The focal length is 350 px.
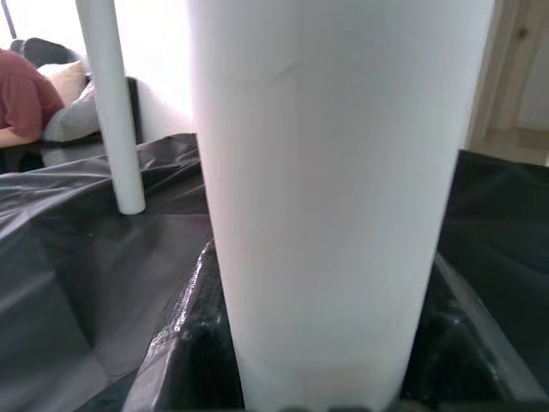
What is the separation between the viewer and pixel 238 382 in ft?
0.21

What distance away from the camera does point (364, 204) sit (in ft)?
0.17

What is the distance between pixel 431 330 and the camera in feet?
0.20

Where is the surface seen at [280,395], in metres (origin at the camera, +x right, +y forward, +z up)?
(0.001, 0.059, -0.034)

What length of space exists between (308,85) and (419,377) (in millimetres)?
54

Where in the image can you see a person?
[21, 98]

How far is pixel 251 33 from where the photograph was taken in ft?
0.15

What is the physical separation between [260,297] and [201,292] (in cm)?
1.4

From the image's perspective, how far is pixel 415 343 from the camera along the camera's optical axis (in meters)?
0.06

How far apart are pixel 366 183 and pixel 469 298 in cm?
3.1

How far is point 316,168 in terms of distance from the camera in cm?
5.1

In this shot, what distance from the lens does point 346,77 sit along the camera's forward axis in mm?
46

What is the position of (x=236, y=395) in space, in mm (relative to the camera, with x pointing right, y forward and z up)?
(-7, 64, -37)

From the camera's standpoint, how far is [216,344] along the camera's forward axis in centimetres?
5.9
